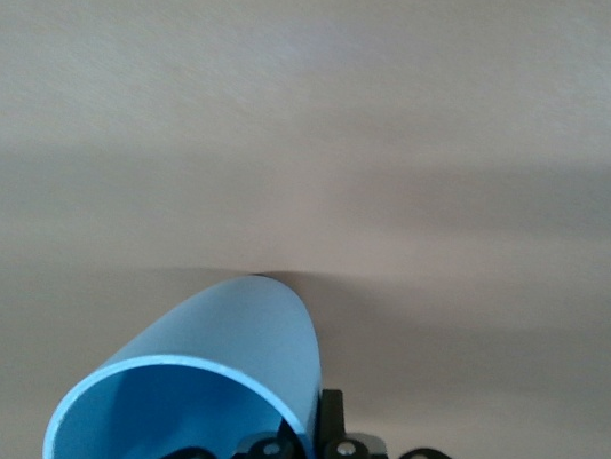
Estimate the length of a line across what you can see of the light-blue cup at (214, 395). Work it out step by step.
Actual size ≈ 6.6 cm
Endpoints: (80, 383), (316, 405)
Size in the image = √((316 - 80)² + (405 - 383)²) = 237 px
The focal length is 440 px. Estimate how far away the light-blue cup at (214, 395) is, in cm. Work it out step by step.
Distance = focal length × actual size / size in the image = 440 × 6.6 / 237 = 12.3 cm
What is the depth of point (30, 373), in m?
0.245
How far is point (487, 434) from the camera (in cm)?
24.2
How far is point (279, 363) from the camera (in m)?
0.135
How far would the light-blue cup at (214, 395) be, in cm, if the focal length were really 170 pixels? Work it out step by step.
Distance = focal length × actual size / size in the image = 170 × 6.6 / 237 = 4.7 cm
